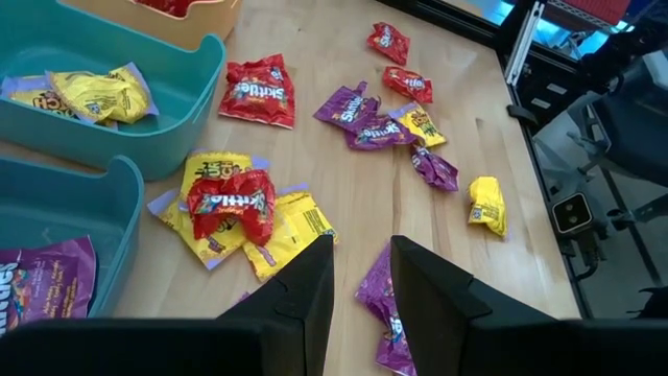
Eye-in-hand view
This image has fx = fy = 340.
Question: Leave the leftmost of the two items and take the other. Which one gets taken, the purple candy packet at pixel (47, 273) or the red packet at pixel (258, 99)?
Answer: The red packet.

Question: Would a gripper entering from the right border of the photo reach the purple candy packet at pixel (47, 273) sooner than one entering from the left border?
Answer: No.

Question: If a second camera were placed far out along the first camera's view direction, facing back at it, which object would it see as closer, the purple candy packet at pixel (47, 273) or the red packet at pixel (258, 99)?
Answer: The red packet.

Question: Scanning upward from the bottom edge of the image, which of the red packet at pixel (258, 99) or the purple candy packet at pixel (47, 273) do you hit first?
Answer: The purple candy packet.

